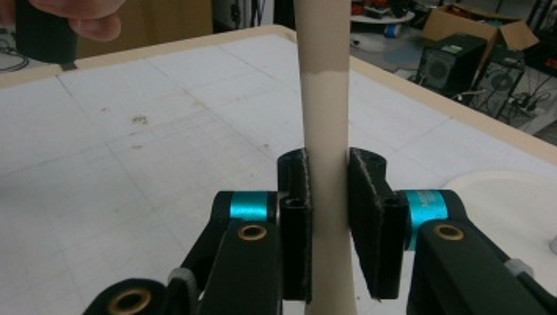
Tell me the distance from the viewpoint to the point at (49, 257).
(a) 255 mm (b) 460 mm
a
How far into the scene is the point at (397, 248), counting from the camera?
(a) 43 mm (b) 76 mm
b
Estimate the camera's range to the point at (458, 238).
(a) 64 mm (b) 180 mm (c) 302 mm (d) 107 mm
a
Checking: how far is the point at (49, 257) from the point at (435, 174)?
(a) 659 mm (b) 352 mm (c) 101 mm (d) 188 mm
b
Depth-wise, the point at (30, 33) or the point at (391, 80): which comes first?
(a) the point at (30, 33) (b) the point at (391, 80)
a
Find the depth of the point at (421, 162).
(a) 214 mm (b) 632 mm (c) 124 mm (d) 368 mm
d
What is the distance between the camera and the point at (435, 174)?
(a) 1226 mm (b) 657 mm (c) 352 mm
c
